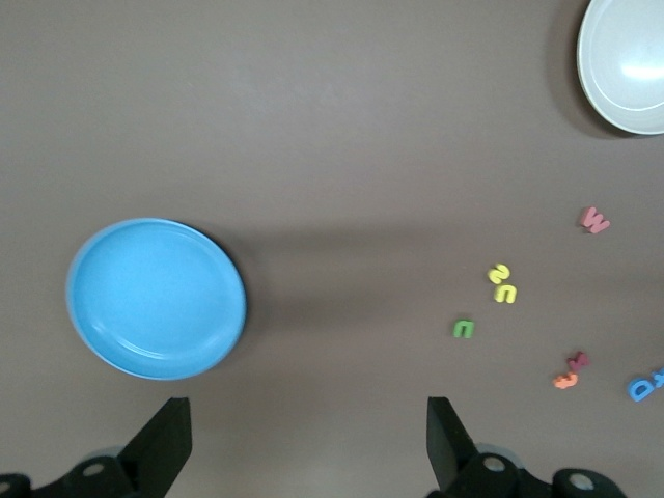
### which is nearer, the spot at pixel (336, 446) or the spot at pixel (136, 282)
the spot at pixel (136, 282)

### Give the depth of the blue plate at (156, 298) relative to the camera.
~48.5 cm

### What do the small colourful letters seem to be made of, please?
Plastic, it seems

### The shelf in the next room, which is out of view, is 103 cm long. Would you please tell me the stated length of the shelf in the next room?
The shelf in the next room is stated to be 103 cm long.

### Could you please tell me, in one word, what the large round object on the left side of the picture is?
Plate

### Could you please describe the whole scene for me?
A plain grey-brown surface is seen from above, with a round blue dish on the left and part of a pale one in the top right corner. Several small, colourful letter shapes are scattered on the right side. Two black gripper fingers reach in from the bottom edge.

### what is distance of the spot at pixel (514, 205) to the camera
~49.3 cm

